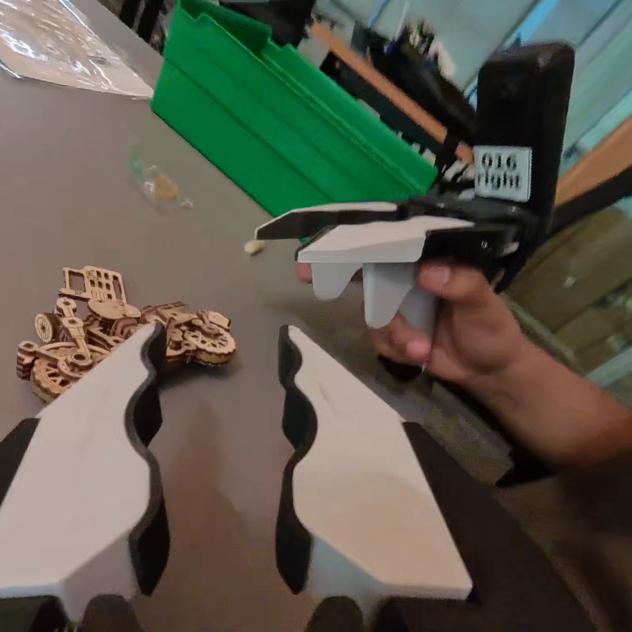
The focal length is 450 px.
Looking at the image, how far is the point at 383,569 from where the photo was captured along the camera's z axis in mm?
64

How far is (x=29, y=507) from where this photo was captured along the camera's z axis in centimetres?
6.3

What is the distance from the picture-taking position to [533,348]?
0.345 meters

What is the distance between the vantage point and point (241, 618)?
0.164 metres

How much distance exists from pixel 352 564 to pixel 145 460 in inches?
1.57

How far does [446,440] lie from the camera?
37.9cm

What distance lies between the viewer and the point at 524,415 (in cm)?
36.1

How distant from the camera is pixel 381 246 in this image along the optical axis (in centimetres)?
23.8

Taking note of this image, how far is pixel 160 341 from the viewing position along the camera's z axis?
0.123 m

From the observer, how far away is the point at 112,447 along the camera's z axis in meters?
0.077

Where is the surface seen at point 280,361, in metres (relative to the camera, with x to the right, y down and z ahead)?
(-0.012, 0.015, 0.137)

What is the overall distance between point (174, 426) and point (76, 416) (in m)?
0.133

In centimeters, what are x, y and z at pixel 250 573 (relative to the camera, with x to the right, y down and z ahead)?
(-2.9, 11.4, 18.1)

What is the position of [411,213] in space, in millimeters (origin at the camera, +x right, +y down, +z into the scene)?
(55, -61, 308)

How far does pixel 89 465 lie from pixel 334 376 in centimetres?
5.9
